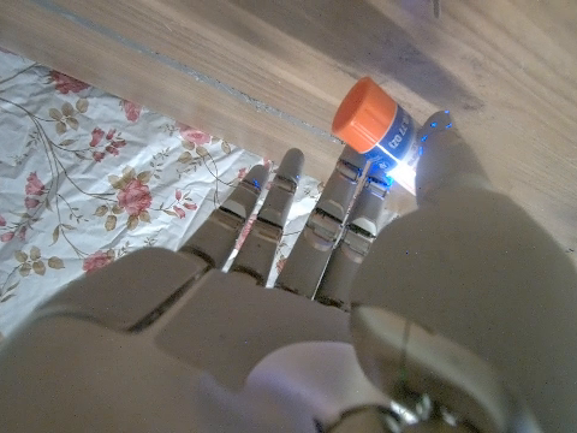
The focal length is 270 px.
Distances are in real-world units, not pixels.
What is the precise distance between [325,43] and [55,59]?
41.6 centimetres

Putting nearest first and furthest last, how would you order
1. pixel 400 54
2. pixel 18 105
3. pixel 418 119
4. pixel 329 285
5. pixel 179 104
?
1. pixel 329 285
2. pixel 400 54
3. pixel 418 119
4. pixel 179 104
5. pixel 18 105

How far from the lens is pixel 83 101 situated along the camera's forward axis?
482 mm

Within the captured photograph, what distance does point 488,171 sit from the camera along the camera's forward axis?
0.230 metres

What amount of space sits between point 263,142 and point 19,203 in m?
0.409

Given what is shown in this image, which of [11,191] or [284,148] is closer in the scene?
[284,148]

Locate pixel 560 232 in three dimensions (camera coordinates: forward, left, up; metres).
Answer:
(0.321, -0.355, -0.019)

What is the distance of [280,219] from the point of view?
0.128m

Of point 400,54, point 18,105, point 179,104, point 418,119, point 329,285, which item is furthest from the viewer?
point 18,105

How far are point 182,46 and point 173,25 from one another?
2.6 cm

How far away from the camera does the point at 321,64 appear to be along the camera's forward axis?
175 millimetres

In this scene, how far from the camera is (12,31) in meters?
0.347

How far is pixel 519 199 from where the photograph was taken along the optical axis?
266 mm

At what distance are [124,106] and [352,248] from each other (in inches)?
20.36

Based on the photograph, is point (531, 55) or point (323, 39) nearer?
point (531, 55)

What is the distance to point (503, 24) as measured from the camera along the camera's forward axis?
104 mm

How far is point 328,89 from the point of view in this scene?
0.660ft

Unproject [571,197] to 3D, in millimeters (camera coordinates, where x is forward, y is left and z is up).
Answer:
(221, -254, 16)

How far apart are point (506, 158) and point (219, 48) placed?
232mm

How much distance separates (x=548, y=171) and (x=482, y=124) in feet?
0.260

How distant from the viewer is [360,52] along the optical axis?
0.151 metres

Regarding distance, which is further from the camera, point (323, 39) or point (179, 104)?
point (179, 104)

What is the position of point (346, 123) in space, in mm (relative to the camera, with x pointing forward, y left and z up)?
(118, -26, 38)
